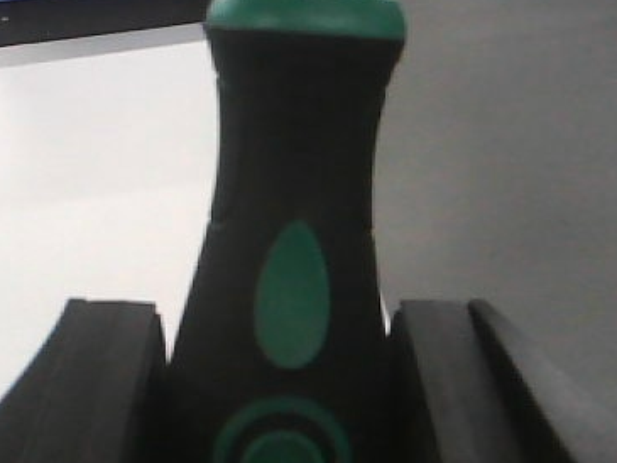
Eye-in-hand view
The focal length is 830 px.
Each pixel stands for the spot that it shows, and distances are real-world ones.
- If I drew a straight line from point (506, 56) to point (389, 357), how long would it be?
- Approx. 2496 millimetres.
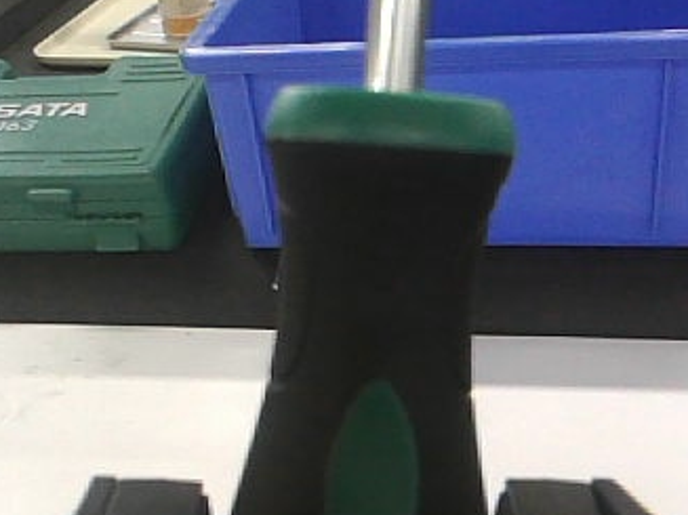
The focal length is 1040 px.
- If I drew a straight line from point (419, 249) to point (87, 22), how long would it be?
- Approx. 1326 millimetres.
